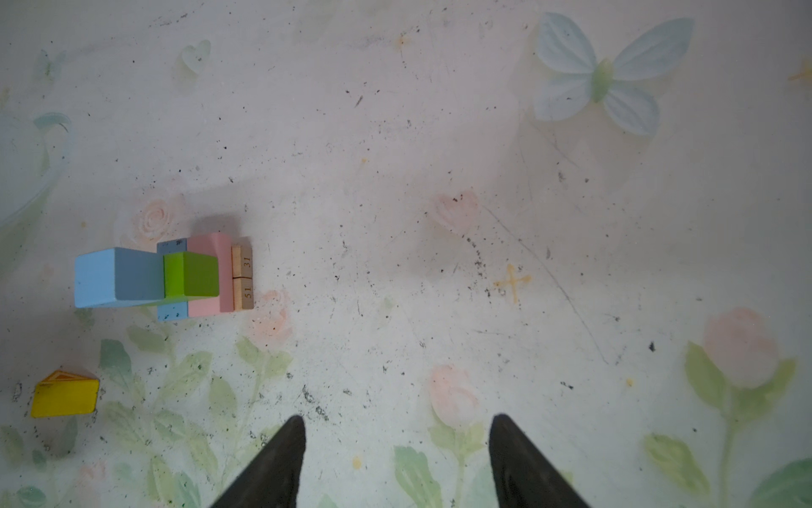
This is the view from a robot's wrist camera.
Q: Is the strip of image to the left of the light blue cube at (116, 277) narrower than the strip to its right?
A: yes
Q: Right or left: which direction should I push the light blue brick at (172, 310) to close its gap with the photo's centre line?
A: right
Q: Which vertical edge of the picture, right or left, is furthest from the light blue cube at (116, 277)?
A: right
